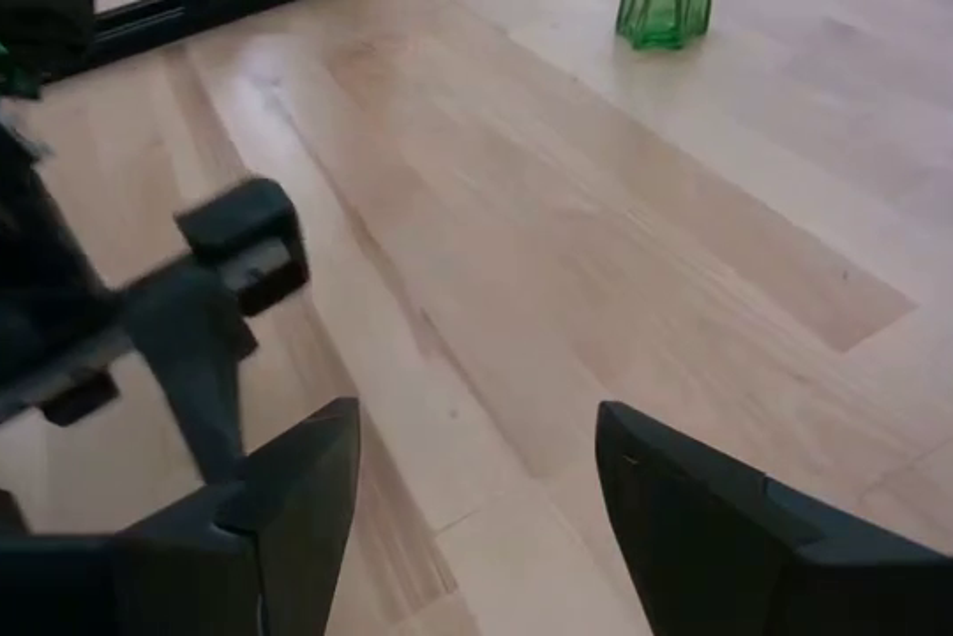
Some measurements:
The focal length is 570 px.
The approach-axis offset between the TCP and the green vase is 358 mm.
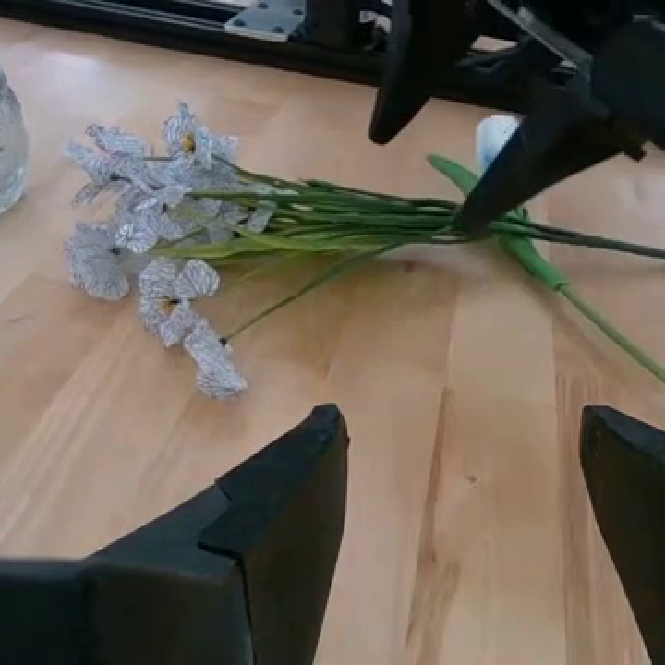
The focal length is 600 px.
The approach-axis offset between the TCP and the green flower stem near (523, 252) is 215 mm.
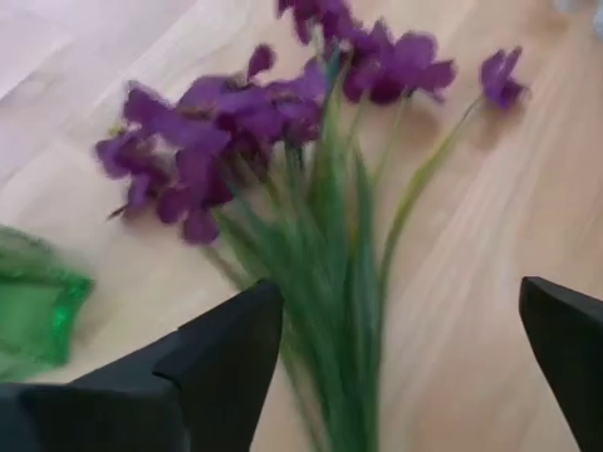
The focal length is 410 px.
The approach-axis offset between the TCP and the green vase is 39 mm.
